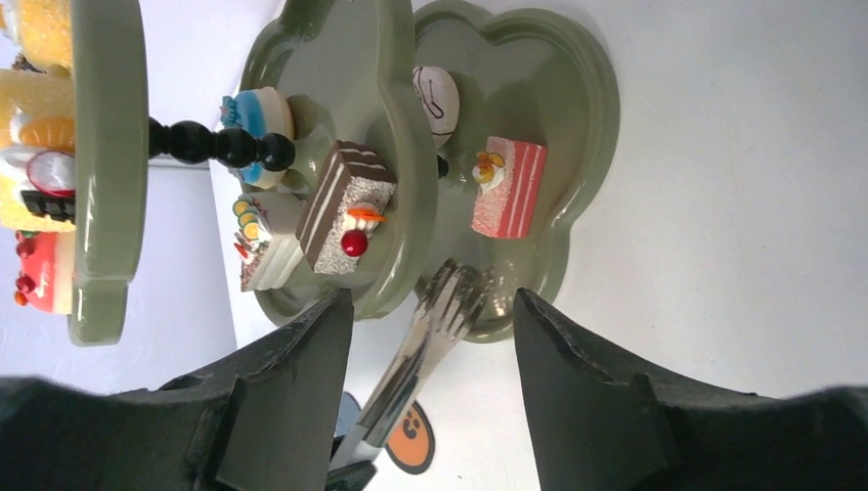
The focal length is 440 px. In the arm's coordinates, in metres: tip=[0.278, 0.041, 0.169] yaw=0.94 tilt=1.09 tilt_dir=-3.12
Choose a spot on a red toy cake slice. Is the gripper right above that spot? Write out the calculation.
Red toy cake slice: pixel (508, 171)
Spot straight below the gripper: (647, 255)
Offset right in the image ≈ -0.075 m
Offset up in the image ≈ 0.050 m
Image right, in the arm's axes = (cos(yaw), sin(yaw)) = (cos(0.94), sin(0.94)) = (0.590, 0.808)
Image up, in the arm's axes = (-sin(yaw), cos(yaw)) = (-0.808, 0.590)
Move = offset right * image right + offset up * image up = -0.075 * (0.590, 0.808) + 0.050 * (-0.808, 0.590) = (-0.085, -0.031) m
Target = tip + move = (0.278, 0.041) + (-0.085, -0.031) = (0.193, 0.010) m
Distance to move = sqrt((-0.085)^2 + (-0.031)^2) = 0.090 m
Lined up (within 0.02 m)? 0.090 >= 0.02, so no
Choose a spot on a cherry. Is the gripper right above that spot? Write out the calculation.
Cherry: pixel (353, 240)
Spot straight below the gripper: (647, 255)
Offset right in the image ≈ -0.075 m
Offset up in the image ≈ 0.012 m
Image right, in the arm's axes = (cos(yaw), sin(yaw)) = (cos(0.94), sin(0.94)) = (0.590, 0.808)
Image up, in the arm's axes = (-sin(yaw), cos(yaw)) = (-0.808, 0.590)
Move = offset right * image right + offset up * image up = -0.075 * (0.590, 0.808) + 0.012 * (-0.808, 0.590) = (-0.054, -0.054) m
Target = tip + move = (0.278, 0.041) + (-0.054, -0.054) = (0.224, -0.013) m
Distance to move = sqrt((-0.054)^2 + (-0.054)^2) = 0.076 m
Lined up (within 0.02 m)? 0.076 >= 0.02, so no
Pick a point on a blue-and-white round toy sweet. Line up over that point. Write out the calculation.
Blue-and-white round toy sweet: pixel (254, 112)
Spot straight below the gripper: (647, 255)
Offset right in the image ≈ -0.182 m
Offset up in the image ≈ 0.089 m
Image right, in the arm's axes = (cos(yaw), sin(yaw)) = (cos(0.94), sin(0.94)) = (0.590, 0.808)
Image up, in the arm's axes = (-sin(yaw), cos(yaw)) = (-0.808, 0.590)
Move = offset right * image right + offset up * image up = -0.182 * (0.590, 0.808) + 0.089 * (-0.808, 0.590) = (-0.179, -0.095) m
Target = tip + move = (0.278, 0.041) + (-0.179, -0.095) = (0.099, -0.054) m
Distance to move = sqrt((-0.179)^2 + (-0.095)^2) = 0.203 m
Lined up already (within 0.02 m)? 0.203 >= 0.02, so no
